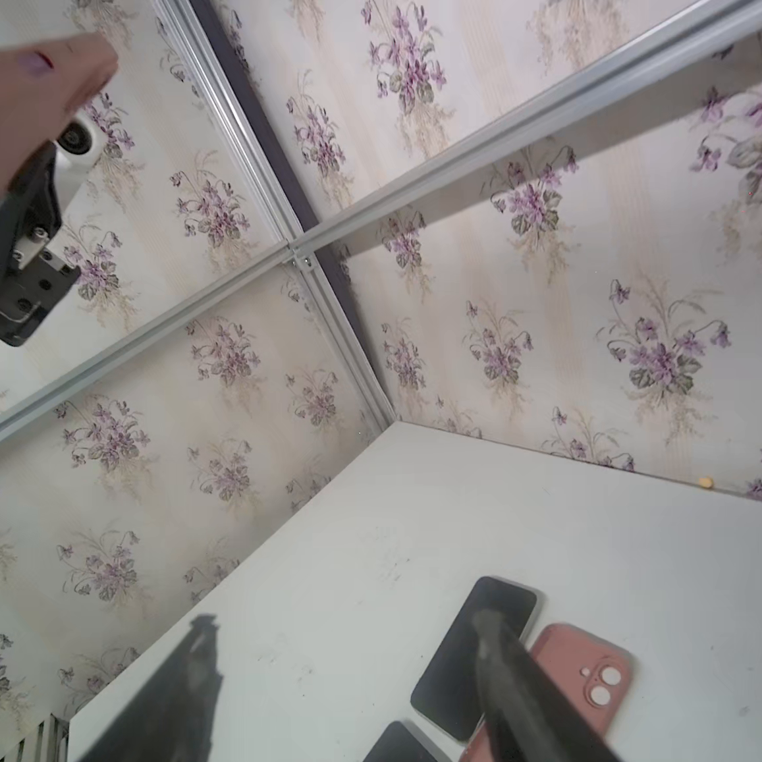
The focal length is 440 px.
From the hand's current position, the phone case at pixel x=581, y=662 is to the right.
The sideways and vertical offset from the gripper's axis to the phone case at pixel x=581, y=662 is 8.1 in to the right and 10.7 in down.
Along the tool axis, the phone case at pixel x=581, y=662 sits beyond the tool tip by 7.1 in.
